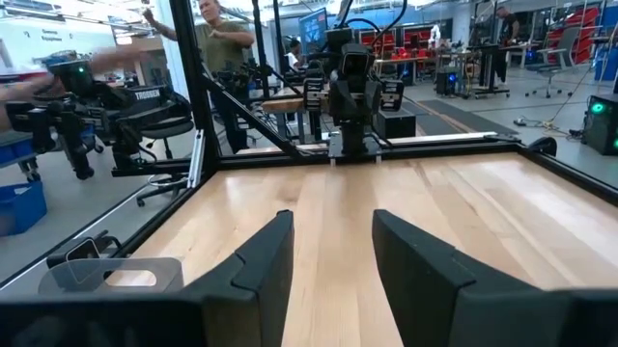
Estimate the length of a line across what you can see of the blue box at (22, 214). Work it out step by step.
Actual size ≈ 35.4 cm
Endpoints: (17, 184), (25, 231)
Size in the image = √((25 - 17)² + (231 - 184)²) = 48 px
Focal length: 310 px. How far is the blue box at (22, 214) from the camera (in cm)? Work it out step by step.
Distance = focal length × actual size / size in the image = 310 × 35.4 / 48 = 228.6 cm
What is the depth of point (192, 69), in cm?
70.9
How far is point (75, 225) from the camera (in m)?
2.274
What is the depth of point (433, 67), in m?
5.027
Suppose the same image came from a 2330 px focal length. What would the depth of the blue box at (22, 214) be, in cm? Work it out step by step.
Distance = focal length × actual size / size in the image = 2330 × 35.4 / 48 = 1718.4 cm
